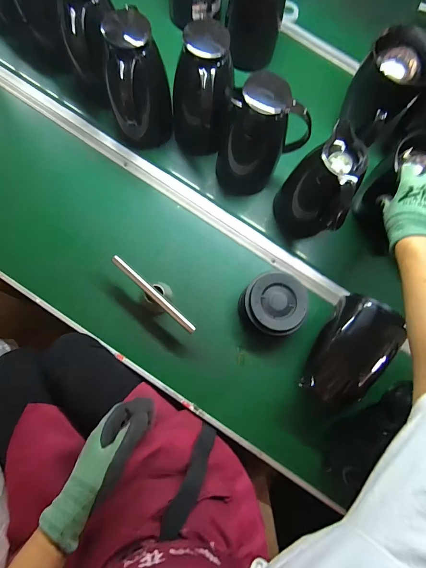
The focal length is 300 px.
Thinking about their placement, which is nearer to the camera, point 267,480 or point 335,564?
point 335,564

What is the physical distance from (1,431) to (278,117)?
2.338 feet

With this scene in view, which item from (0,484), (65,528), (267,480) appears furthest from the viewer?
(267,480)

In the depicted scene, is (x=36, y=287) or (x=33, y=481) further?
(x=36, y=287)

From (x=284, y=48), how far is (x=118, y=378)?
2.751 ft

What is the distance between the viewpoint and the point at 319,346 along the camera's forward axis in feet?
1.82

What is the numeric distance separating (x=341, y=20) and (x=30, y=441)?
1.25m

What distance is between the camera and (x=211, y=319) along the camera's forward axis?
0.60 metres

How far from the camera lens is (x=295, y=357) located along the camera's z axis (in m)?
0.59

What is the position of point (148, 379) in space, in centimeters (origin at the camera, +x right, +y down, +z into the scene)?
(-12.4, 18.4, 57.0)

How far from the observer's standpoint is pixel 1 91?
67.2 cm

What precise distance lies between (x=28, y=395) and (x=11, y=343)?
220 millimetres

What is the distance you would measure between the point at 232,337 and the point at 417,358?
13.11 inches

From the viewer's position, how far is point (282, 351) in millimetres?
598

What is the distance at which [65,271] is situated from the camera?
0.61m

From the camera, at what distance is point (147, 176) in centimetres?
65.5

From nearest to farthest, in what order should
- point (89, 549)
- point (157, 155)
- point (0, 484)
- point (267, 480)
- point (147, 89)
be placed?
point (89, 549) < point (0, 484) < point (147, 89) < point (267, 480) < point (157, 155)

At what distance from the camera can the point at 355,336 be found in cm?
52.5

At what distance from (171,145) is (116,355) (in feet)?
1.60

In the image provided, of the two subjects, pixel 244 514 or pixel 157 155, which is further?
pixel 157 155

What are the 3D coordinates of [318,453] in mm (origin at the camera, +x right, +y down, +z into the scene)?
(198, 318, 557)

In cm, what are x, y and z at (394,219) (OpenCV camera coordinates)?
(27.6, -9.8, 45.4)

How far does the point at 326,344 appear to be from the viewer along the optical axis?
0.55 metres
